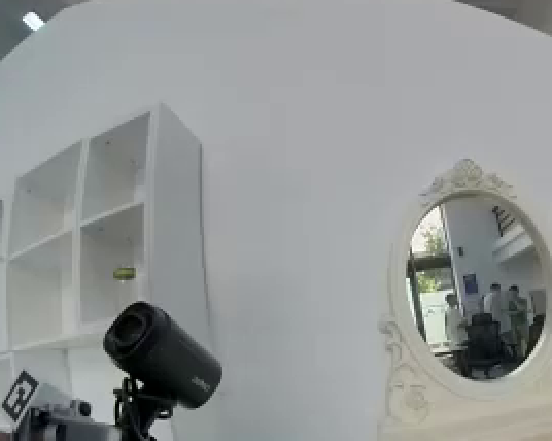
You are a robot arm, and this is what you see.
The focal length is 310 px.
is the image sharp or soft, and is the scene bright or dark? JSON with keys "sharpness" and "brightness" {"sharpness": "soft", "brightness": "bright"}
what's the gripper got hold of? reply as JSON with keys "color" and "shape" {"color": "black", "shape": "cylindrical body on a handle"}
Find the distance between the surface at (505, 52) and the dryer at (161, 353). 1.433m
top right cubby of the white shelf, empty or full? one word Empty
